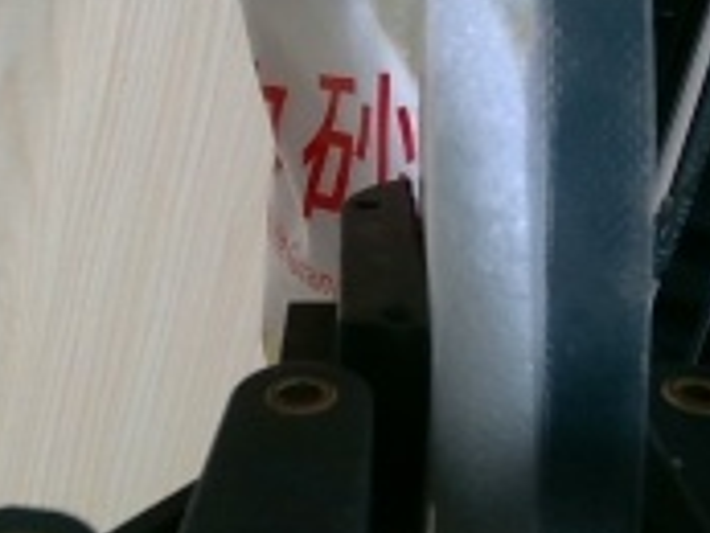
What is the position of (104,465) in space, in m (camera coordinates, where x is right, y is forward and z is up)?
(-0.120, 0.439, -0.095)

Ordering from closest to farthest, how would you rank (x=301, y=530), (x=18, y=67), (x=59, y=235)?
(x=301, y=530) → (x=18, y=67) → (x=59, y=235)

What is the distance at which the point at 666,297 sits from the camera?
1.640 m

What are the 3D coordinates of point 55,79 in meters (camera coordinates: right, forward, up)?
(-0.108, 0.319, 0.068)

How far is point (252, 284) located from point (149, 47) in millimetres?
184

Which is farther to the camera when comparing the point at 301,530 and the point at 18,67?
the point at 18,67

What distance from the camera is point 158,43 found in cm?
36.3

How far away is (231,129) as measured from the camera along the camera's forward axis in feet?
1.432

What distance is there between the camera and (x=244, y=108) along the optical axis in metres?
0.440

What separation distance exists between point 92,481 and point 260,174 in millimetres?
174

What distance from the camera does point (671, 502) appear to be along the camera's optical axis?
0.216ft

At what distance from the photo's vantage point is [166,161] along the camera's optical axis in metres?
0.397

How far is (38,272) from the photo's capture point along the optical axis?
34.8 cm

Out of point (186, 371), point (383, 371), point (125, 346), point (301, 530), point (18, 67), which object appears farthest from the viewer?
point (186, 371)

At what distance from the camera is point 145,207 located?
39.5 centimetres

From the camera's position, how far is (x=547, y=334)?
6.6 cm

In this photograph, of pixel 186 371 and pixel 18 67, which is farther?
pixel 186 371

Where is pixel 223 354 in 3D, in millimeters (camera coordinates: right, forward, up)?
(-74, 510, -49)

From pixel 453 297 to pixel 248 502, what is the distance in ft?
0.070

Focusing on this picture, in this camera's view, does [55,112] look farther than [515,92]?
Yes

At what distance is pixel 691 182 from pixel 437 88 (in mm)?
1608

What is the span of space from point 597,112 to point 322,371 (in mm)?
32
